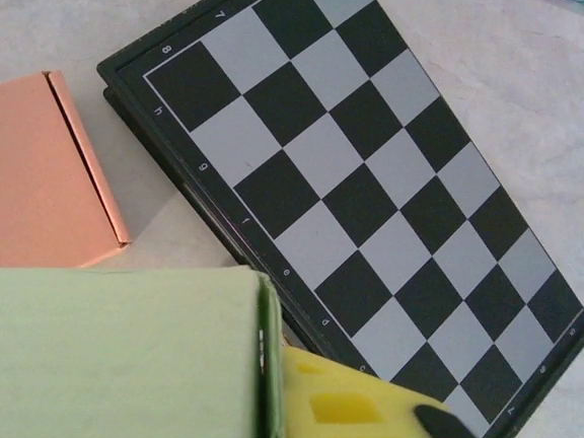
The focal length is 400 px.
What's the distance from the claw tips to the black-and-white chessboard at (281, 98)?
approx 7 in
